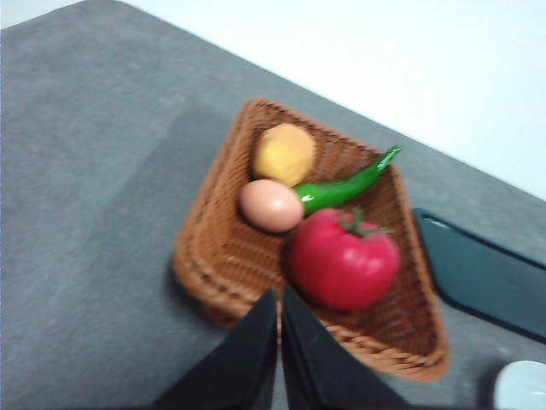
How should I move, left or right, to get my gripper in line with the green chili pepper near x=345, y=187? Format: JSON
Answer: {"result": "right"}
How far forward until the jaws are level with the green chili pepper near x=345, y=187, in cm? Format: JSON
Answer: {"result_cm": 29.2}
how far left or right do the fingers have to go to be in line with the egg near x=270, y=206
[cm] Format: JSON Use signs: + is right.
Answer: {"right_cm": -0.8}
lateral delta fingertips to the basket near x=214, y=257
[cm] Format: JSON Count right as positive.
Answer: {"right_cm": -5.2}
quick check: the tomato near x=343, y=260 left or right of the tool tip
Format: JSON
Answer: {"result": "right"}
